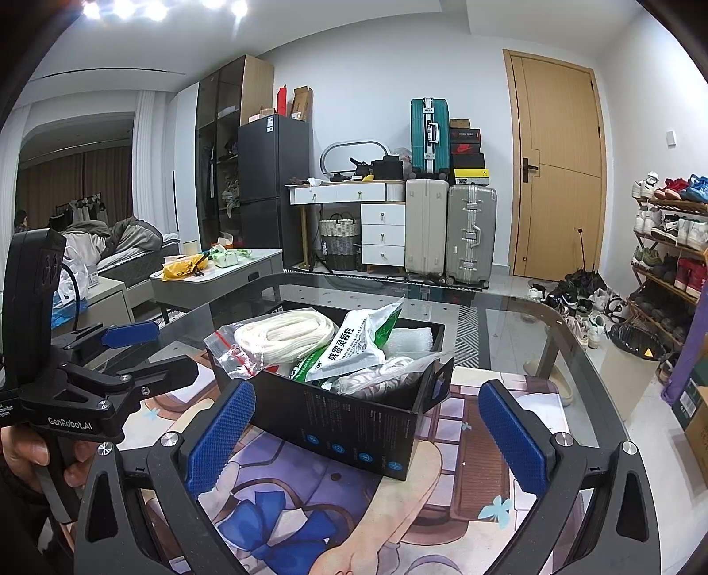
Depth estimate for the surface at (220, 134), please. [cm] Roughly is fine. 214 centimetres
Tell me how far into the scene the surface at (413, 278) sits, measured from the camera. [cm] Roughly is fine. 201 centimetres
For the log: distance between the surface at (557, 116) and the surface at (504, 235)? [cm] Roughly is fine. 129 centimetres
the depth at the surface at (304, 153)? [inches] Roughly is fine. 89 inches
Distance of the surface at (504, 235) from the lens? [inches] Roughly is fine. 82 inches
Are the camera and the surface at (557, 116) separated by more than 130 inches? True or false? false
